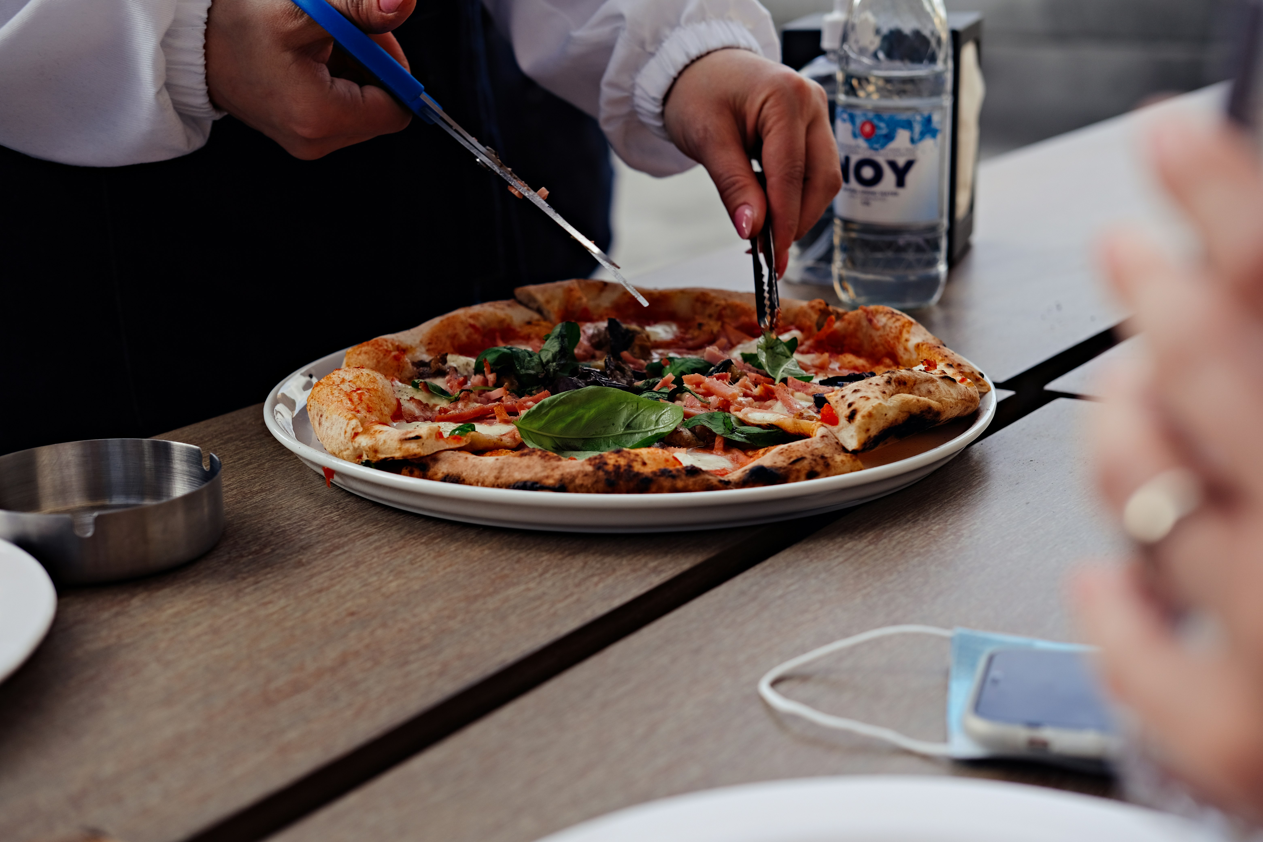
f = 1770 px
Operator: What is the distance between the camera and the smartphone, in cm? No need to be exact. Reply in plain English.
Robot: Roughly 63 centimeters.
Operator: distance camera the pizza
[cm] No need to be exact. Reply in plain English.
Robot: Roughly 93 centimeters.
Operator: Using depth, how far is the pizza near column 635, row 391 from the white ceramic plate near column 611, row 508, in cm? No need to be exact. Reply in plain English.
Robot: About 17 centimeters.
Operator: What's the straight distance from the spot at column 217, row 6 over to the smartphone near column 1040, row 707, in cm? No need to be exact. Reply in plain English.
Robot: Roughly 60 centimeters.
